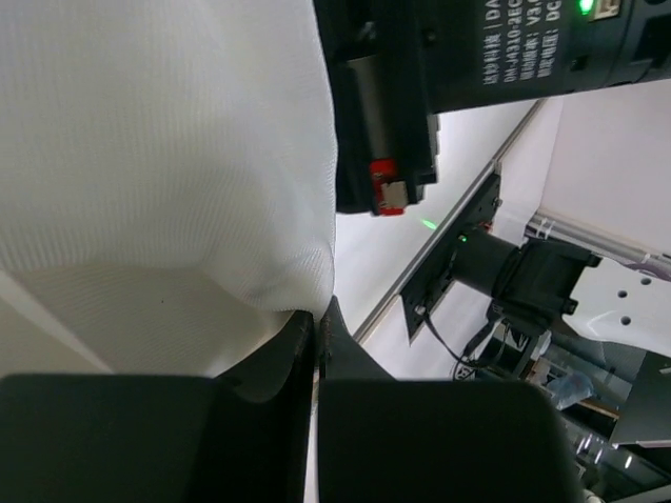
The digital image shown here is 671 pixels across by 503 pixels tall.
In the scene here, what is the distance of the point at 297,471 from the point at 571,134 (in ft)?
2.17

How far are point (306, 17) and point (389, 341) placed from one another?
0.36 m

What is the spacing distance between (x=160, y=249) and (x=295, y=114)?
57 millimetres

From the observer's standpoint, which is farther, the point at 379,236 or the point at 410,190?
the point at 379,236

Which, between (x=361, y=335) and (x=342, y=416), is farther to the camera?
(x=361, y=335)

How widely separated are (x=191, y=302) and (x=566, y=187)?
69.4cm

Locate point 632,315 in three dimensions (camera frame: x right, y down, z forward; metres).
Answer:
(0.240, 0.051, 0.331)

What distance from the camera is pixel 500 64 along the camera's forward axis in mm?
106

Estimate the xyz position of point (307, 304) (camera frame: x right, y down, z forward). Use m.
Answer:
(-0.009, 0.017, 0.134)

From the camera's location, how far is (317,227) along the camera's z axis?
0.425 feet

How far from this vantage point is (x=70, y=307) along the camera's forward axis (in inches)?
4.78

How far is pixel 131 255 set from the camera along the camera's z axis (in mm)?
123

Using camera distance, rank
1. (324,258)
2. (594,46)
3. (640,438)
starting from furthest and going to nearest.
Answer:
(640,438)
(324,258)
(594,46)

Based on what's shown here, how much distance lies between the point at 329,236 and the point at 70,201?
73 millimetres

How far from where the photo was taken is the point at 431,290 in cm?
44.5

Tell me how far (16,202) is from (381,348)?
36.0 centimetres

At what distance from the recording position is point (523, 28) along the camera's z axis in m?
0.10

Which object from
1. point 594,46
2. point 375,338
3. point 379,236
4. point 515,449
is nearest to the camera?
point 515,449

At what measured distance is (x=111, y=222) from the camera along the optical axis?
11.4cm

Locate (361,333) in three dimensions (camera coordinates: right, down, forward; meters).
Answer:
(0.024, 0.075, 0.384)

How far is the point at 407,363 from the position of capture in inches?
20.37

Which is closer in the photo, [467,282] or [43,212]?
[43,212]

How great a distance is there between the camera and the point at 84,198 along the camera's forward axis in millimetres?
108
